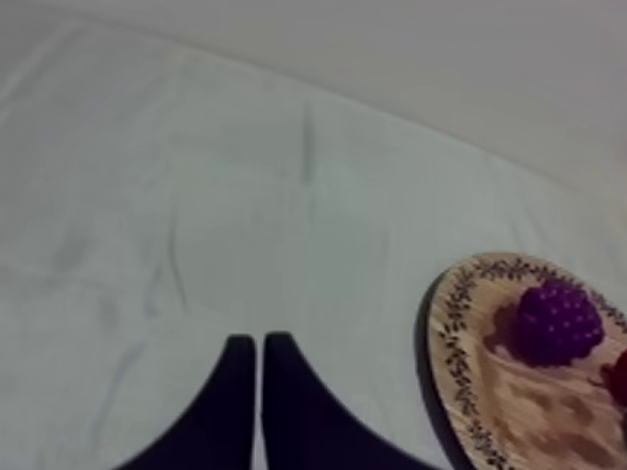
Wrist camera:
### Give me the depth of the spot at column 98, row 249. Tell me briefly.
Around 36.8 cm.

### camera to the spot at column 90, row 271 distance pls
Answer in a sentence.
The spot at column 90, row 271 sits about 35.2 cm away.

### depth of the spot at column 440, row 288
Answer in a sentence.
It's about 43.9 cm away.

### Measure the straight-line distance from the spot at column 419, row 440 to the spot at column 624, row 429. Tell me briefly.
Looks like 19.6 cm.

### what is distance between the spot at column 112, row 6 and the spot at column 90, row 271
Tell me briefly.
40.8 cm or so.

### Say whether the spot at column 76, row 377 is located less than 40 cm from the camera that shot this. Reply YES or NO.
YES

### How much distance separates the camera from the spot at column 112, row 6? Answer in a sentence.
It's about 60.9 cm away.

